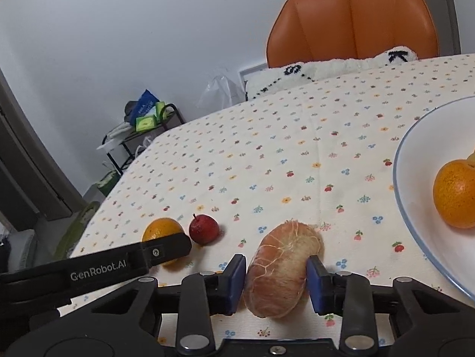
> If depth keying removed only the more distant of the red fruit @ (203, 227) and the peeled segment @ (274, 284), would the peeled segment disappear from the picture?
no
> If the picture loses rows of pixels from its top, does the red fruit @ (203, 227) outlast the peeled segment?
no
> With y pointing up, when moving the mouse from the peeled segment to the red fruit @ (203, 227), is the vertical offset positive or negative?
positive
